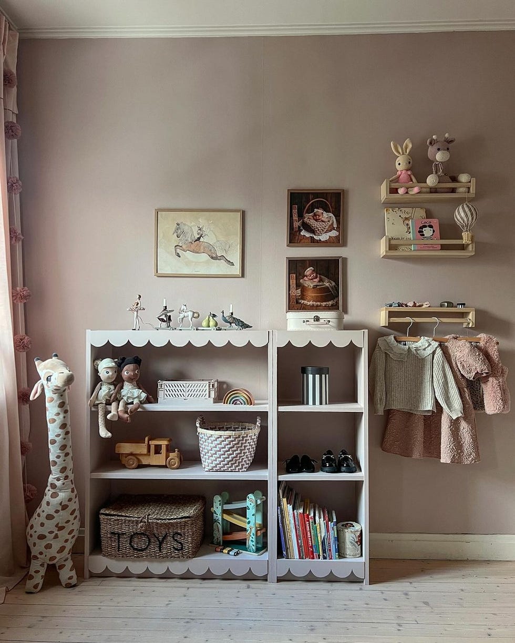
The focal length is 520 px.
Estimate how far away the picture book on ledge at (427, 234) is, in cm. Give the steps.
Edges: (425, 218), (425, 250)
Physical size across the view ≈ 15.7 cm
Size in pixels = 250 - 218 = 32 px
Distance from the camera = focal length · physical size / size in pixels = 520 · 15.7 / 32 = 255.1 cm
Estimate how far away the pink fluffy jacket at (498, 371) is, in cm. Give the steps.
Edges: (490, 335), (497, 414)
Physical size across the view ≈ 36.5 cm
Size in pixels = √((497 - 490)² + (414 - 335)²) = 79 px
Distance from the camera = focal length · physical size / size in pixels = 520 · 36.5 / 79 = 240.3 cm
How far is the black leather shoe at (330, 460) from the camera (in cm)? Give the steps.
Edges: (329, 449), (329, 473)
Physical size across the view ≈ 10.8 cm
Size in pixels = 473 - 449 = 24 px
Distance from the camera = focal length · physical size / size in pixels = 520 · 10.8 / 24 = 234.0 cm
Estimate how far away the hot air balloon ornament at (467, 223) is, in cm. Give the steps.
Edges: (473, 204), (463, 242)
Physical size across the view ≈ 18.8 cm
Size in pixels = √((473 - 463)² + (242 - 204)²) = 39 px
Distance from the camera = focal length · physical size / size in pixels = 520 · 18.8 / 39 = 250.7 cm
